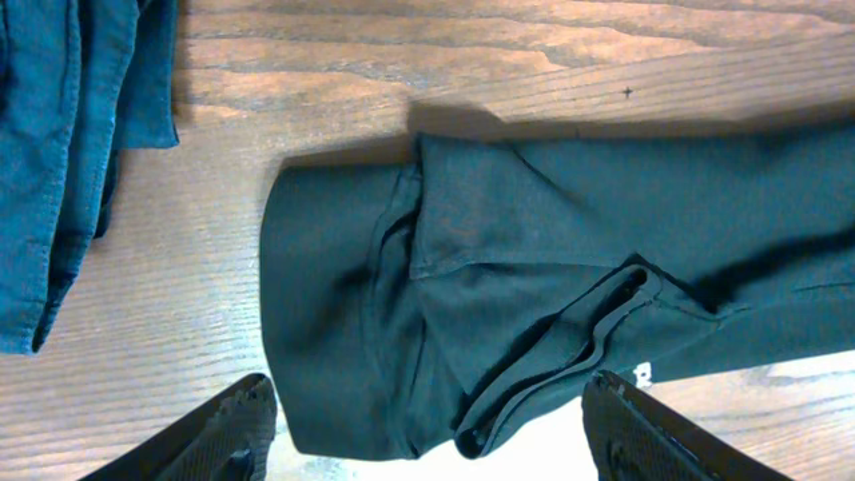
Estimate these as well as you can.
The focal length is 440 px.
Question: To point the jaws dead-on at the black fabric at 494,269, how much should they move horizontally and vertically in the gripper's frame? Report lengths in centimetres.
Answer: The gripper should go 3.7 centimetres right and 5.2 centimetres down.

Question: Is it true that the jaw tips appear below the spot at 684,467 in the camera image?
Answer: No.

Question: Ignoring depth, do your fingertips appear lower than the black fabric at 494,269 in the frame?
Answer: Yes.

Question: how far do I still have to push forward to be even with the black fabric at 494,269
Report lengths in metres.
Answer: Estimated 0.146 metres.

